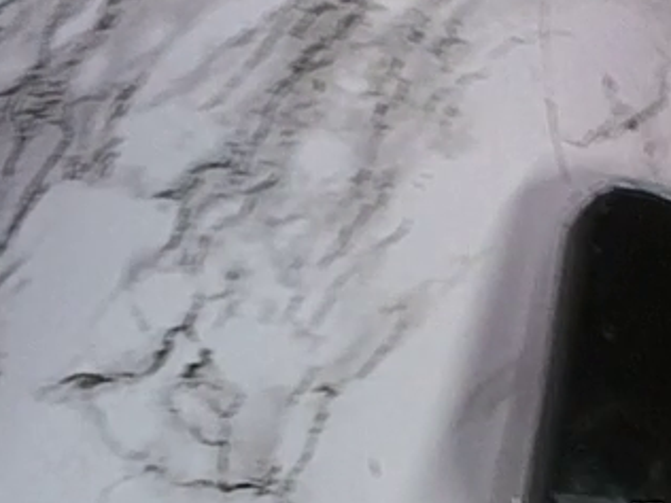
Input: Checking: how far is the surface at (236, 368) from my camera right now?
(A) 5.0 in
(B) 30.3 in
(C) 16.7 in
(D) 9.2 in
Output: (A)
Input: Measure the straight-line distance from the surface at (366, 79) to the surface at (408, 175).
(A) 0.9 in
(B) 1.6 in
(C) 2.9 in
Output: (A)
Input: What's the range from the camera to the surface at (366, 79)?
(A) 5.7 in
(B) 3.8 in
(C) 2.6 in
Output: (A)
Input: depth from camera for the surface at (408, 175)
(A) 5.4 in
(B) 2.5 in
(C) 11.8 in
Output: (A)
